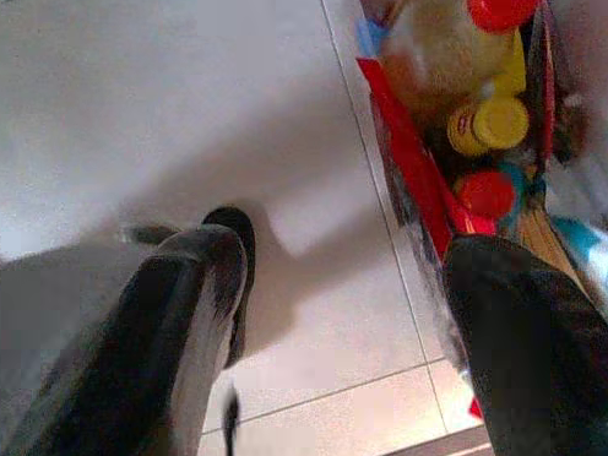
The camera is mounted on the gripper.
Say which is more distant from the camera: point [489, 429] or point [61, 239]. -> point [61, 239]
Compute the depth of the floor at [107, 76] in camera coordinates. In cm, please. Digits only. -> 62.0
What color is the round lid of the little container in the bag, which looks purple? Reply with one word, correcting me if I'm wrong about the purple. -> Yellow
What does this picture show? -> A blurry view looks down at a pale floor, with dark gripper parts in the foreground and a bag or container full of colorful items on the right.
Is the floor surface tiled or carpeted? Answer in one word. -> Tiled
